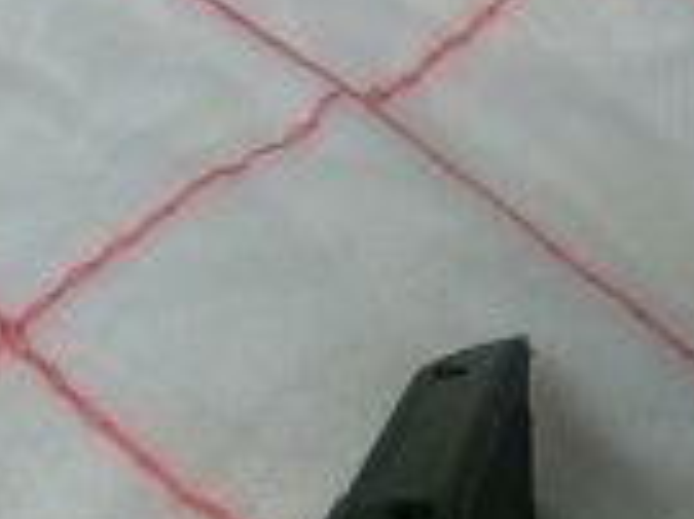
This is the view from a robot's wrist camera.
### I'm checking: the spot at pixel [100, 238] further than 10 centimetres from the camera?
Yes.

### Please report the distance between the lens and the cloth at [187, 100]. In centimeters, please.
14.8

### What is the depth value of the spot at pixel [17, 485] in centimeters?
12.4

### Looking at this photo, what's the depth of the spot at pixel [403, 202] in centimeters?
13.3

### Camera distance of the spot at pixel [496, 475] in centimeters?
8.0

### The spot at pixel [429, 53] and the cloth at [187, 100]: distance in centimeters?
3.0

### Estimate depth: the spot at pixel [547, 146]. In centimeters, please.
13.3

